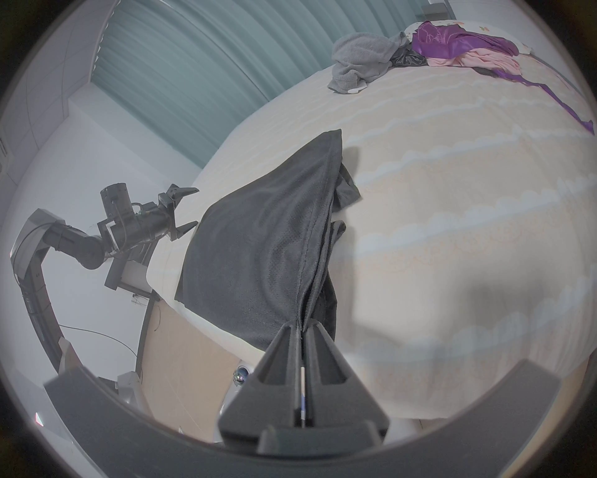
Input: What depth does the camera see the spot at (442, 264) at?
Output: 8 cm
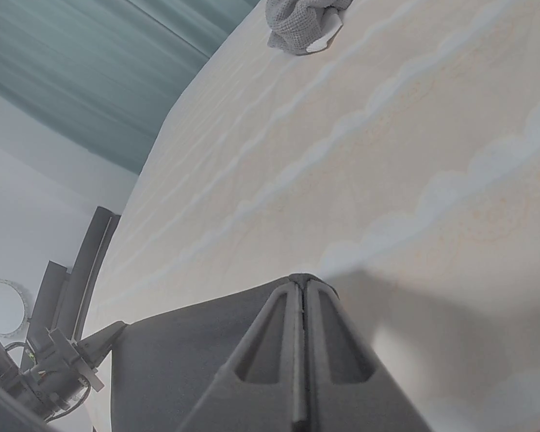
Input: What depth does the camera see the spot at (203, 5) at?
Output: 109 cm
